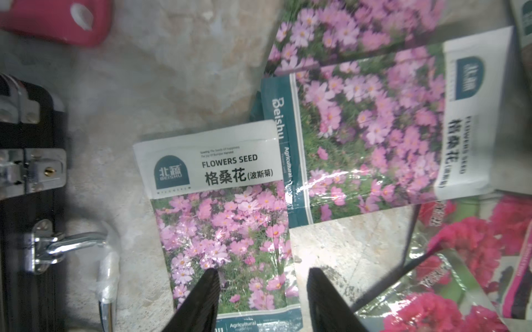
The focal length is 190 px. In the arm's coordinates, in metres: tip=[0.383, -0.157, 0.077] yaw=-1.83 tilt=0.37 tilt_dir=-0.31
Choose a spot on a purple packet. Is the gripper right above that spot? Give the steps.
Purple packet: pixel (224, 230)
Where the gripper would land: (261, 226)
Gap right in the picture ≈ -0.030 m
Gap up in the picture ≈ -0.003 m
Picture right, in the arm's axes = (cos(yaw), sin(yaw)) = (cos(-1.83), sin(-1.83)) = (-0.256, -0.967)
Picture up, in the arm's axes = (-sin(yaw), cos(yaw)) = (0.967, -0.256)
Move = gap right · picture right + gap up · picture up = -0.030 · (-0.256, -0.967) + (-0.003) · (0.967, -0.256) = (0.005, 0.030) m
New position = tip + move = (0.383, -0.157) + (0.005, 0.030) = (0.388, -0.127) m
Distance to move = √(0.005² + 0.030²) = 0.030 m
Lined up (within 0.02 m)? 0.030 ≥ 0.02, so no
